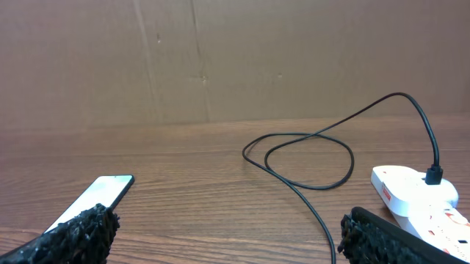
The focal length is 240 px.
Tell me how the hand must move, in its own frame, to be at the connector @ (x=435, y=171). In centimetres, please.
Move 23 cm right, 8 cm down and 15 cm forward.
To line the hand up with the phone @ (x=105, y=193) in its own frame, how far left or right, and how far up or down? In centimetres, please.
To center the phone @ (x=105, y=193) on the tool axis, the gripper moves 22 cm left and 19 cm down.
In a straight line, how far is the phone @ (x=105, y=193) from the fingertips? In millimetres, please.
About 384 mm.
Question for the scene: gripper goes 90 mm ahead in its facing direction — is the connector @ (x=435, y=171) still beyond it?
Yep.
